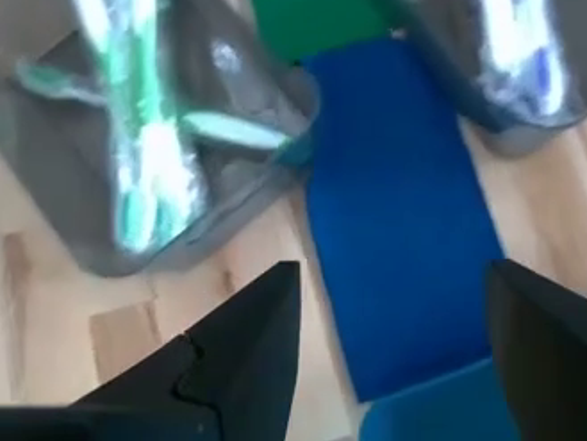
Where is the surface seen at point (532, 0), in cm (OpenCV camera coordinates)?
(11.6, -10.7, 26.6)

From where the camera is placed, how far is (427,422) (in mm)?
310

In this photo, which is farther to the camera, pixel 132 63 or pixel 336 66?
pixel 336 66

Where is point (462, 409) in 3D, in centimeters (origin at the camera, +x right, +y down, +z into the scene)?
(9.1, 10.0, 30.9)

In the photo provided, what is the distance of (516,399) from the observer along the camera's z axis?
9.1 centimetres

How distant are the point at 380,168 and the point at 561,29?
14.2cm

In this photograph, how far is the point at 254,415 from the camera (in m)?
0.074

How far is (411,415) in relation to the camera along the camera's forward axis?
0.312 metres

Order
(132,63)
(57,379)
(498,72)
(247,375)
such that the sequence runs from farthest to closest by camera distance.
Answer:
(57,379) → (132,63) → (498,72) → (247,375)

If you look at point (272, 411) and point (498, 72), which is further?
point (498, 72)

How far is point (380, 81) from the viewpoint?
1.140 feet

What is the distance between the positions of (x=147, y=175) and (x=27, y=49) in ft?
0.473

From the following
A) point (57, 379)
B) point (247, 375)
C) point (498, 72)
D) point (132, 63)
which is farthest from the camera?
point (57, 379)

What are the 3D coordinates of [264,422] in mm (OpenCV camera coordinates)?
(-4, 27, 79)

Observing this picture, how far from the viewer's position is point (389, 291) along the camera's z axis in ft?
1.068

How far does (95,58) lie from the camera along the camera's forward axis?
1.042 feet

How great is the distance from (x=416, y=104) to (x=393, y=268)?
3.92 inches

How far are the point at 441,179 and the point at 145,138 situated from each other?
166 millimetres

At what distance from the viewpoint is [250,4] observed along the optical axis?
1.231 ft

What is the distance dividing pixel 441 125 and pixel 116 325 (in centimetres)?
22.4

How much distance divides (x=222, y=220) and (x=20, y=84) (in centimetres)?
17.1

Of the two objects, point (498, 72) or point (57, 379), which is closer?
point (498, 72)

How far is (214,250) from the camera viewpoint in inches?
13.75
